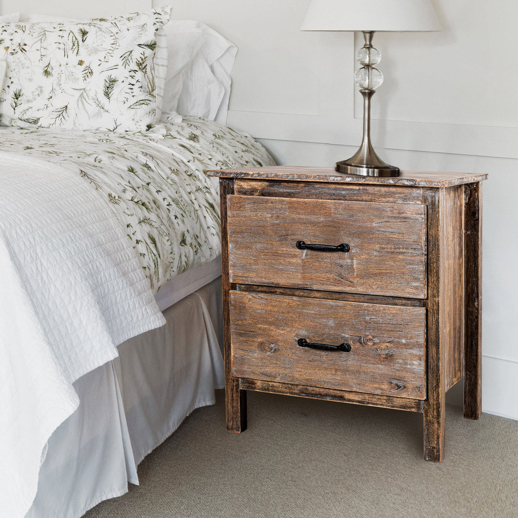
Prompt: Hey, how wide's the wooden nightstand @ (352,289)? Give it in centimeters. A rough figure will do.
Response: 65 cm

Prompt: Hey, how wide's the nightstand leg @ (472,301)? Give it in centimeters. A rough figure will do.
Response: 4 cm

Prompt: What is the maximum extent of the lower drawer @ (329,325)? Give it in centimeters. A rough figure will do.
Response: I'd guess 46 cm.

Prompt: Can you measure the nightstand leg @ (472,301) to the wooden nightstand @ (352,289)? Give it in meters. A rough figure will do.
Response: That's roughly 0.39 m.

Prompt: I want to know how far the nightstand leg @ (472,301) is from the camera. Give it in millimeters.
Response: I'd estimate 2475 mm.

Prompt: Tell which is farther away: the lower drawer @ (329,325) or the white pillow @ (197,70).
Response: The white pillow is the more distant one.

